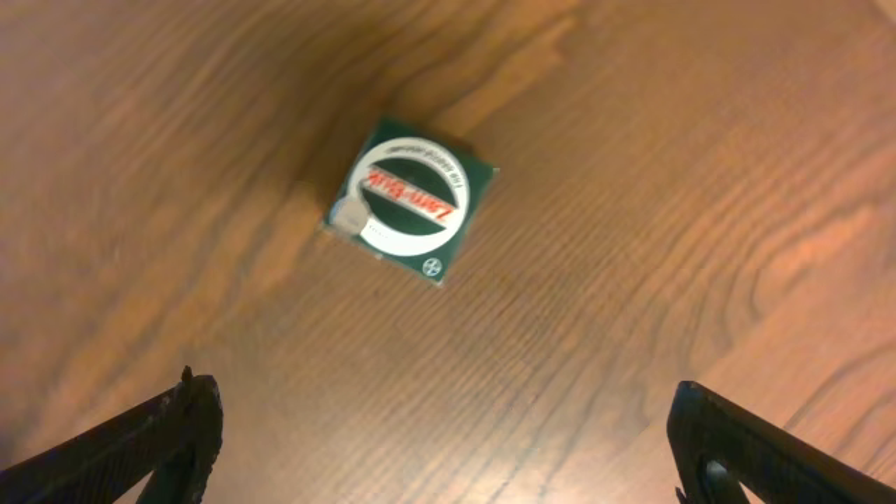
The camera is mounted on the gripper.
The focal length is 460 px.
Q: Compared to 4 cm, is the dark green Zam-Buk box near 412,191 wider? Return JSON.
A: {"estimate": true}
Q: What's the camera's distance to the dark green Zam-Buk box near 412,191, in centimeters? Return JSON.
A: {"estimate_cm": 21.2}
